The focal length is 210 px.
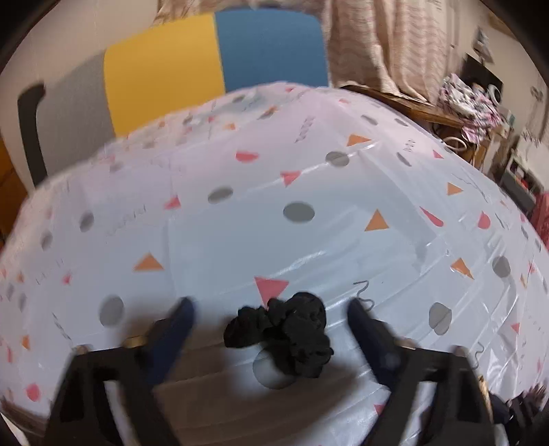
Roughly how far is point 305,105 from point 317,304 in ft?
1.153

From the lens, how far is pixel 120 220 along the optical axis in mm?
224

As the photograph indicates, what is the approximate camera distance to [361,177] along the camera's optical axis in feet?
0.753

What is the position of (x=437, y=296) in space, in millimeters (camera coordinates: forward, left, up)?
(140, -151, -51)

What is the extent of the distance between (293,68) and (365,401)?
31.88 inches

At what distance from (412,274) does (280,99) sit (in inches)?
15.31

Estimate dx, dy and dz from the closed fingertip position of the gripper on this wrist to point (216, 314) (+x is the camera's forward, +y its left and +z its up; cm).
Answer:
(1.3, 3.9, -2.0)

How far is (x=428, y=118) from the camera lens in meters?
0.513

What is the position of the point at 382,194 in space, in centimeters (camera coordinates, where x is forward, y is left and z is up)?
(21.4, -12.9, 5.2)

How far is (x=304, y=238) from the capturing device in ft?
0.617

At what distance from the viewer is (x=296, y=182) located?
23.7cm

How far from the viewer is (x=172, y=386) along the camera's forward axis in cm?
10.7

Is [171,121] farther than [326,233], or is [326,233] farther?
[171,121]

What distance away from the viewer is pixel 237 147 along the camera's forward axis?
0.998 ft

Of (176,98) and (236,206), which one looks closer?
(236,206)

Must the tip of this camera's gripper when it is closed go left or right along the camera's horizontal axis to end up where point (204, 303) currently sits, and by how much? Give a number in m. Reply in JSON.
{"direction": "left", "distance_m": 0.049}

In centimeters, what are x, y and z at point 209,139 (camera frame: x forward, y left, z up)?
(34.1, 10.9, 18.0)

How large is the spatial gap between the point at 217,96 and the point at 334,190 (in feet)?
1.817

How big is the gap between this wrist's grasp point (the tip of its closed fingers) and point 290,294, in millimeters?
29

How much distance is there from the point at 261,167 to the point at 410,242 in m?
0.199

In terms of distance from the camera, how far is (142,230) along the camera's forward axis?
0.208 meters

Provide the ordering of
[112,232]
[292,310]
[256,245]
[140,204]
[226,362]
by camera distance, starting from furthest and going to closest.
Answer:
[140,204], [112,232], [256,245], [226,362], [292,310]

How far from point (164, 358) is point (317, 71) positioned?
83.4 cm

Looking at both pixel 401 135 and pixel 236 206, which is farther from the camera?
pixel 401 135

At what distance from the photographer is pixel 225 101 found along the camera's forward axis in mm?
455

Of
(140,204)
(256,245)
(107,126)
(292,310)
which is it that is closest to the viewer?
(292,310)

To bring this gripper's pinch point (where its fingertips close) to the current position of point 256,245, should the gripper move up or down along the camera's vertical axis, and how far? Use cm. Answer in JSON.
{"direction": "up", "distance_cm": 3.0}
